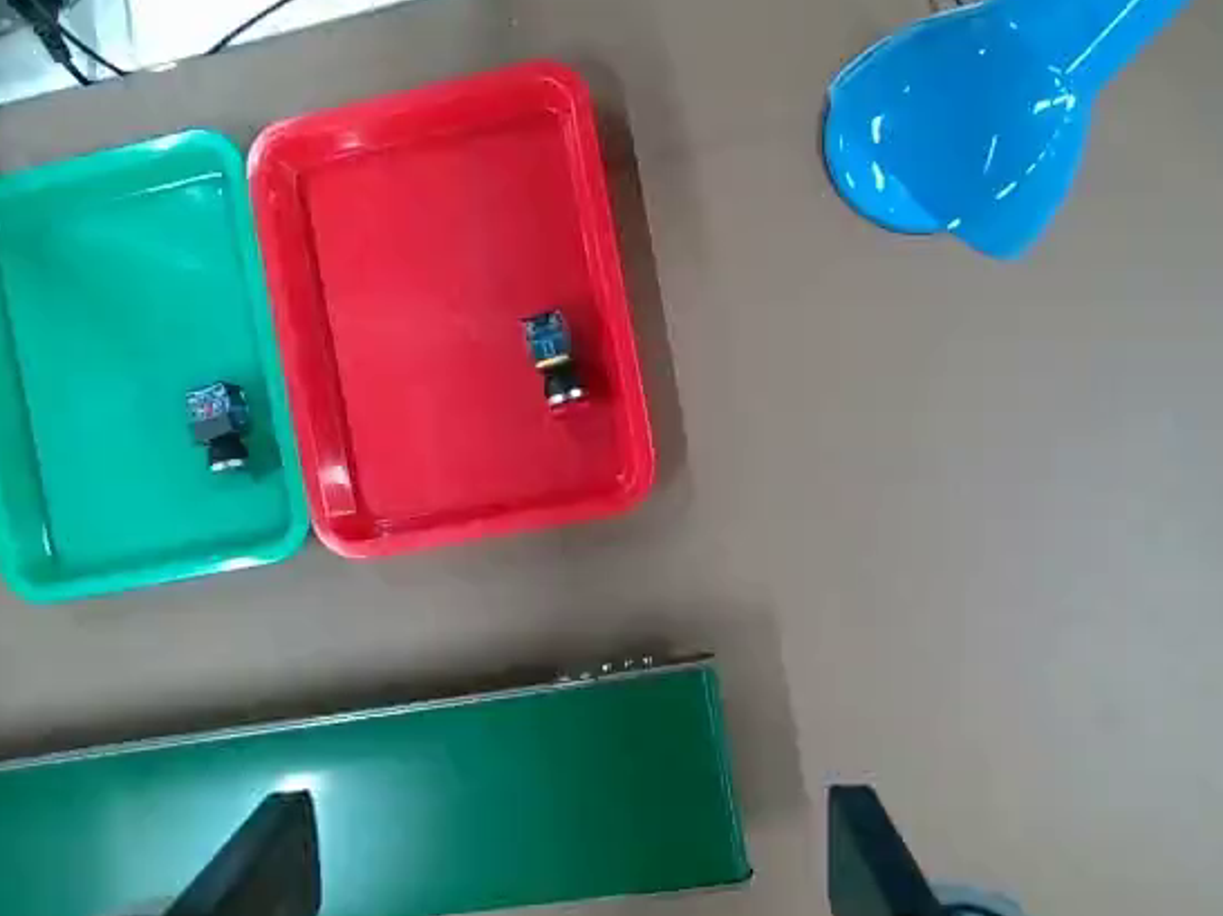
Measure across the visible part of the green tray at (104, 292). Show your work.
True size ≈ 33.0 cm
Edge pixels: (80, 159), (159, 580)
Apparent size = √((159 − 80)² + (580 − 159)²) = 428 px
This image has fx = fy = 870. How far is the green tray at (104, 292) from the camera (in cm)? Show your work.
Depth = focal length × true size / apparent size = 870 × 33.0 / 428 = 67.1 cm
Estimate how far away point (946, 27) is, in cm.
33.8
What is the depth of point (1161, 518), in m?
0.622
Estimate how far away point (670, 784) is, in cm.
60.1
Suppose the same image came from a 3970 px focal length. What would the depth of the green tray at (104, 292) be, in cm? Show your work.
Depth = focal length × true size / apparent size = 3970 × 33.0 / 428 = 306.1 cm
